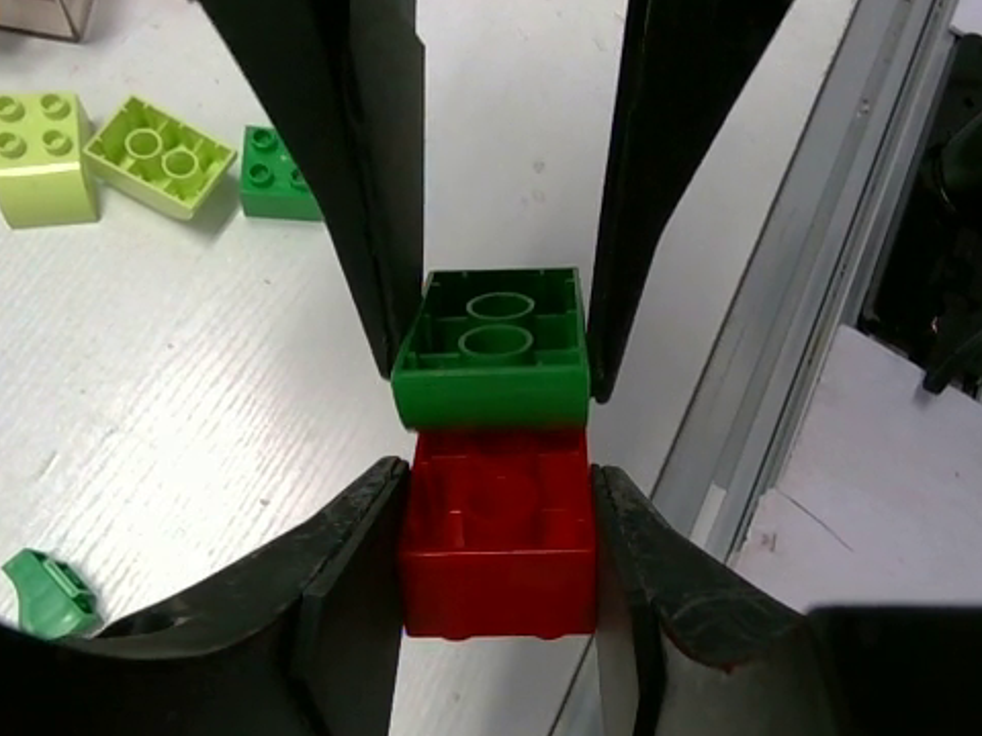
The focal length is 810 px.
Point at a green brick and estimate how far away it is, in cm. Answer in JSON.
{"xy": [148, 154], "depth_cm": 32.2}
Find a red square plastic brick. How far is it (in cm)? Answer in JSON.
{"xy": [498, 538], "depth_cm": 13.0}
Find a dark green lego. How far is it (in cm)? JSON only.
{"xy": [58, 604], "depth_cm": 26.5}
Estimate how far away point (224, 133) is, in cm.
34.3
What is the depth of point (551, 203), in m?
0.366
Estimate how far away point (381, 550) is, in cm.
11.9
